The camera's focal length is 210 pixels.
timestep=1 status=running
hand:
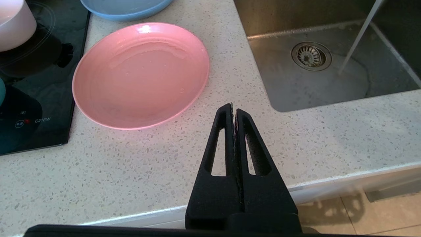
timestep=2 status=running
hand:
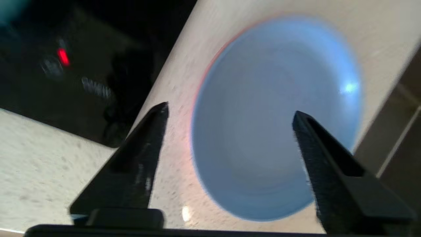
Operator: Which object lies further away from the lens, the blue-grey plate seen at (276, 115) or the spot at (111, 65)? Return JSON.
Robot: {"estimate": "blue-grey plate seen at (276, 115)"}
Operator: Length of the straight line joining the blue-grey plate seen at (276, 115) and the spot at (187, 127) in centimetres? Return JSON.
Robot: {"estimate_cm": 10.5}
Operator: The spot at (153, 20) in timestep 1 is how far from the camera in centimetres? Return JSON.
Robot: {"estimate_cm": 41.3}
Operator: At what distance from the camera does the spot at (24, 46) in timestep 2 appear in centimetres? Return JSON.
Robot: {"estimate_cm": 15.5}
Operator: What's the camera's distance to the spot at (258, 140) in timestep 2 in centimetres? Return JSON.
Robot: {"estimate_cm": 24.8}
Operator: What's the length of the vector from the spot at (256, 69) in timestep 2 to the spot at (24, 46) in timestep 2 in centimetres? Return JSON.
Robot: {"estimate_cm": 19.8}
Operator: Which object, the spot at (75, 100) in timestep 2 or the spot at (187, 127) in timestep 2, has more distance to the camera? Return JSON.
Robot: {"estimate": "spot at (187, 127) in timestep 2"}
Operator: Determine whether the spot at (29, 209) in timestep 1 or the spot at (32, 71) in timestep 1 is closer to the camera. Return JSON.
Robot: {"estimate": "spot at (29, 209) in timestep 1"}
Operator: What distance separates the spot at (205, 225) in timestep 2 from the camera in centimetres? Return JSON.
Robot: {"estimate_cm": 25.1}
